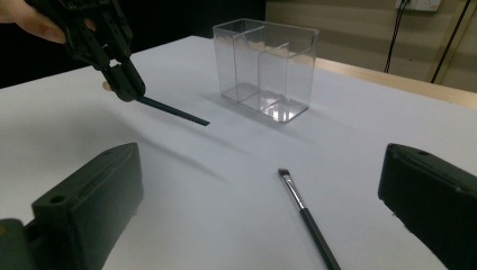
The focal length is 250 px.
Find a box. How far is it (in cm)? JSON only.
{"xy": [273, 80], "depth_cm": 28.1}
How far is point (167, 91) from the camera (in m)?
0.40
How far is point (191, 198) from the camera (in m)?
0.22
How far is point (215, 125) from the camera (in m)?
0.31
